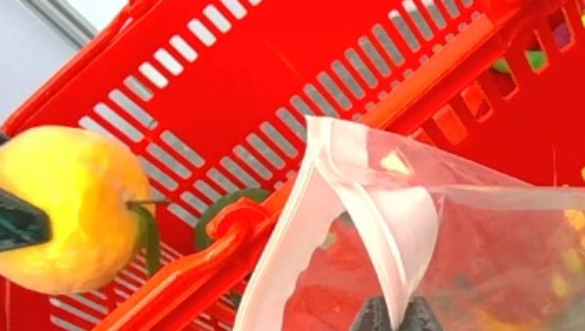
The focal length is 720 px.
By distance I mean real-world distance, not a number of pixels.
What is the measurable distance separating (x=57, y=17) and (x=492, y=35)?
846 millimetres

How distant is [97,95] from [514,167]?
1.121ft

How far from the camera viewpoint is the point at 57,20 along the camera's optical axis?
103.1 centimetres

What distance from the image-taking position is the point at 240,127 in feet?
1.98

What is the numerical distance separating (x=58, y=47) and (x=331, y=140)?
93.8 centimetres

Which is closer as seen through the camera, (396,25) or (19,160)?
(19,160)

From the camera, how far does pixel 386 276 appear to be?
0.13m

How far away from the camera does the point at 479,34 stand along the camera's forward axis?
11.25 inches

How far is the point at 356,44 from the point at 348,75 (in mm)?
43

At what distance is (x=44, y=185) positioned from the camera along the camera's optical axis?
313mm

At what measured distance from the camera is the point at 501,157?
33.5 cm

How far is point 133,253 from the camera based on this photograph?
331mm

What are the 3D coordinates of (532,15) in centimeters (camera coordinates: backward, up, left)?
(-28.4, 6.0, -9.7)

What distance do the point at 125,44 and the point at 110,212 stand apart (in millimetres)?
267

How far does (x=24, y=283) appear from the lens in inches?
12.50

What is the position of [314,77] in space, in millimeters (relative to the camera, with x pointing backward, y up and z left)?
(-598, 70, -21)

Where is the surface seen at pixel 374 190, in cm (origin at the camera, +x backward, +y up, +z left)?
(-14.4, -0.5, -1.7)

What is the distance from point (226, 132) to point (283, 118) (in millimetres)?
56

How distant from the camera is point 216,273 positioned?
0.30 meters
